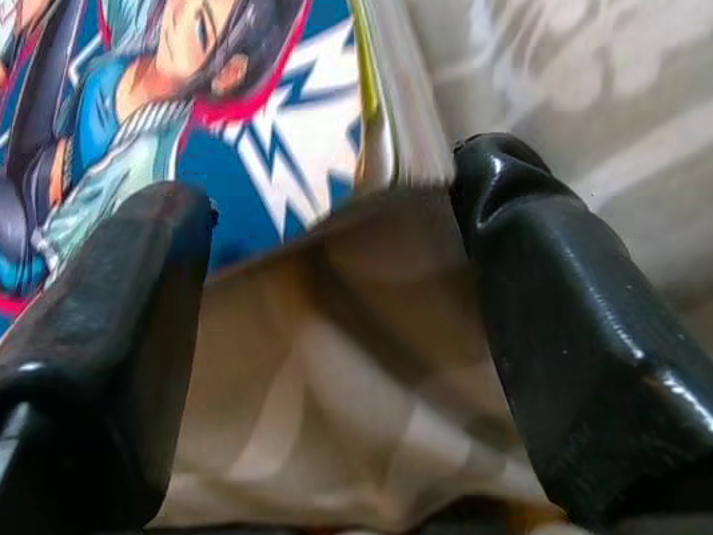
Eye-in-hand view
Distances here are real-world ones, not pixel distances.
**How far is pixel x=144, y=308 to pixel x=143, y=90? Spell it out.**
ten centimetres

**Could you figure out which of pixel x=59, y=118 and pixel x=144, y=308 is farther away?**
pixel x=59, y=118

**Straight-line distance, pixel x=59, y=118 to pixel x=576, y=63? Spell it out.**
fourteen centimetres

**Quick one: depth of pixel x=488, y=227? Spell it out.**
eight centimetres

**Report the point-to-point distance between pixel x=488, y=227 and pixel x=548, y=332. Spell it out.**
two centimetres

**Ranking pixel x=489, y=307 and pixel x=143, y=90 by distance from the camera, which comes out farther?**
pixel x=143, y=90

**Compute the depth of pixel x=548, y=332 in camera coordinates. Spell it out.**
seven centimetres

